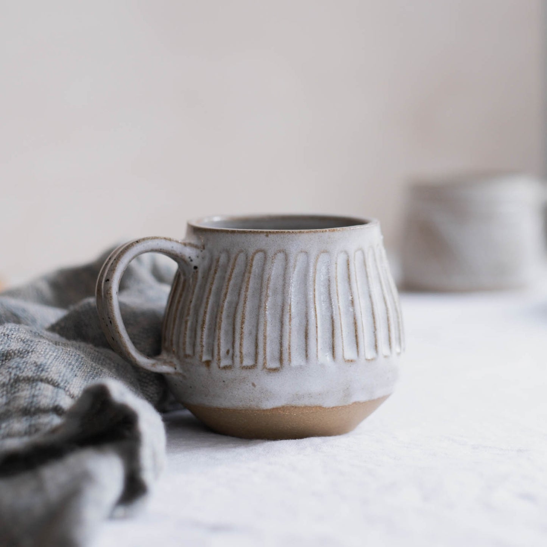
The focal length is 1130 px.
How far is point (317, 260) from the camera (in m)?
0.43
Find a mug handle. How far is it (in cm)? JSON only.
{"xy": [112, 287], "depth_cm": 42.9}
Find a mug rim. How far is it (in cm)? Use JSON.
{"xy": [281, 216], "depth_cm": 48.8}
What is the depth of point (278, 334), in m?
0.42
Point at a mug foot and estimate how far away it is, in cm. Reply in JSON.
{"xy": [285, 419], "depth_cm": 43.4}
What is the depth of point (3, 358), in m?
0.42
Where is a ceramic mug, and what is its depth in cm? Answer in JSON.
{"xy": [271, 323], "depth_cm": 42.2}
